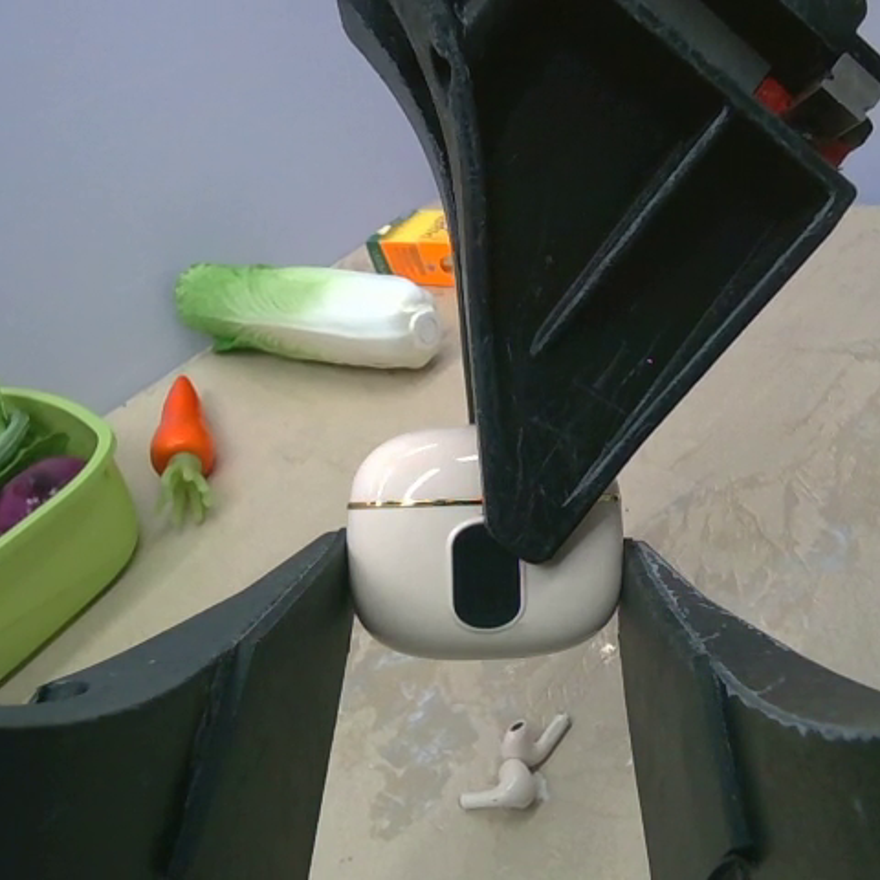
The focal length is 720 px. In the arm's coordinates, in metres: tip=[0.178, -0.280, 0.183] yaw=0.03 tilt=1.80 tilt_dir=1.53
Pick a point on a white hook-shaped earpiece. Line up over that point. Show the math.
White hook-shaped earpiece: pixel (519, 747)
Spot straight below the gripper: (485, 563)
Gap right in the picture ≈ -0.035 m (as if seen from straight overhead; perspective puts the point's pixel right of the landing spot)
Gap up in the picture ≈ 0.059 m (as if seen from straight overhead; perspective puts the point's pixel below the landing spot)
Picture right, in the arm's axes = (cos(yaw), sin(yaw)) = (cos(0.03), sin(0.03)) = (1.000, 0.030)
Picture up, in the arm's axes = (-sin(yaw), cos(yaw)) = (-0.030, 1.000)
Move = gap right · picture right + gap up · picture up = -0.035 · (1.000, 0.030) + 0.059 · (-0.030, 1.000) = (-0.037, 0.058) m
Goal = tip + move = (0.178, -0.280) + (-0.037, 0.058) = (0.141, -0.222) m
Length of the move = √((-0.037)² + 0.058²) = 0.069 m
Lined up to begin with (within 0.02 m)? 0.069 ≥ 0.02, so no
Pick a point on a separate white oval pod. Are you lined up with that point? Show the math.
Separate white oval pod: pixel (442, 594)
Spot straight below the gripper: (485, 563)
Gap right in the picture ≈ -0.005 m
Gap up in the picture ≈ -0.017 m
Picture right, in the arm's axes = (cos(yaw), sin(yaw)) = (cos(0.03), sin(0.03)) = (1.000, 0.030)
Picture up, in the arm's axes = (-sin(yaw), cos(yaw)) = (-0.030, 1.000)
Move = gap right · picture right + gap up · picture up = -0.005 · (1.000, 0.030) + (-0.017) · (-0.030, 1.000) = (-0.004, -0.017) m
Goal = tip + move = (0.178, -0.280) + (-0.004, -0.017) = (0.174, -0.297) m
Length of the move = √((-0.004)² + (-0.017)²) = 0.017 m
Lined up (within 0.02 m)? 0.017 < 0.02, so yes
